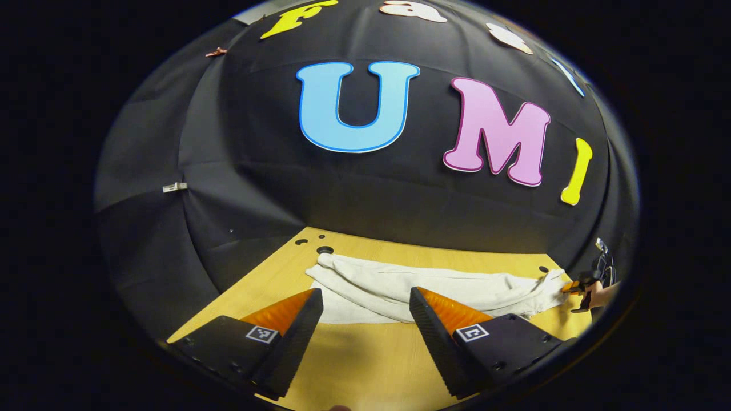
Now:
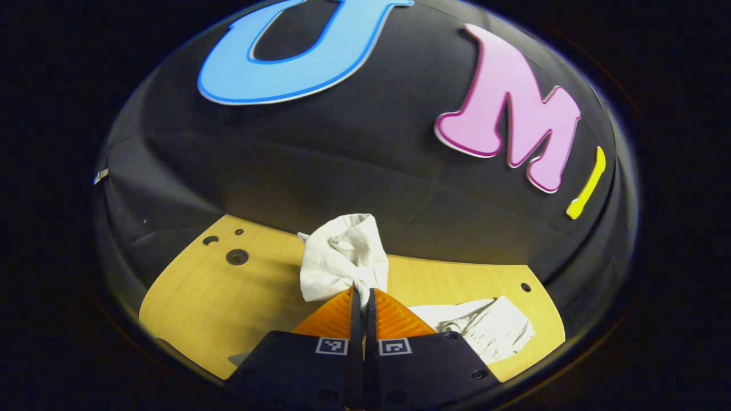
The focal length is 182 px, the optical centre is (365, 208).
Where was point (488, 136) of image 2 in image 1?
[474, 159]
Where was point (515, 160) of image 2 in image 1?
[495, 169]
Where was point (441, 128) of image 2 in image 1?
[446, 160]
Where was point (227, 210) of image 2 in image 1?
[308, 223]
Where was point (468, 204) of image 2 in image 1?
[473, 202]
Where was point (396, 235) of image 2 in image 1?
[430, 231]
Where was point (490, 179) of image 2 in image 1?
[484, 183]
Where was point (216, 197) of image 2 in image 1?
[301, 213]
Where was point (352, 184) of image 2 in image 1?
[403, 197]
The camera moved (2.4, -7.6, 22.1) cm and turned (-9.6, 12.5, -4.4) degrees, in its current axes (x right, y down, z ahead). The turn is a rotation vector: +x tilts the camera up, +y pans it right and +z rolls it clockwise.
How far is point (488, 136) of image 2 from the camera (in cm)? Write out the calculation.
Same point in image 1: (474, 159)
Lens distortion: too large to triangulate
Depth ≈ 20.4 cm
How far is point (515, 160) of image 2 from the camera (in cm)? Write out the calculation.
Same point in image 1: (495, 169)
Lens distortion: too large to triangulate
Depth ≈ 22.2 cm
